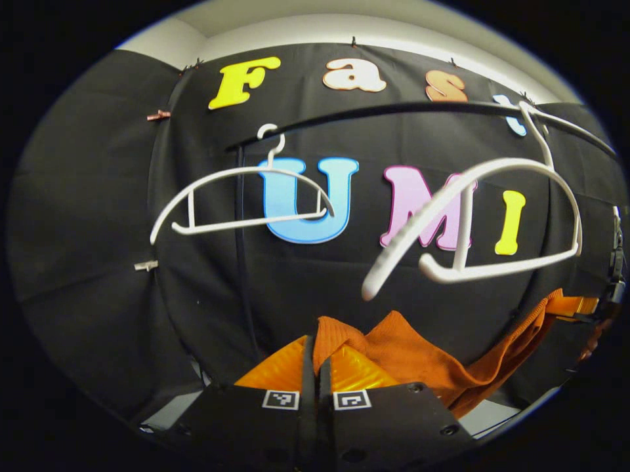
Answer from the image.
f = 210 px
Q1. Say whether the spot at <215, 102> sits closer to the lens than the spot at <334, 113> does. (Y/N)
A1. N

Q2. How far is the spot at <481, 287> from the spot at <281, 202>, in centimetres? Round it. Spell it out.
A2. eighty-four centimetres

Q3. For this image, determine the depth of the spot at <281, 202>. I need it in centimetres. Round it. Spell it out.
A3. sixty-seven centimetres

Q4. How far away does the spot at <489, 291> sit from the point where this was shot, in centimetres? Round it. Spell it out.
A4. sixty-one centimetres

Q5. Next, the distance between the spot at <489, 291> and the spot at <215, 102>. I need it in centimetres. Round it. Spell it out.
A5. one hundred forty centimetres

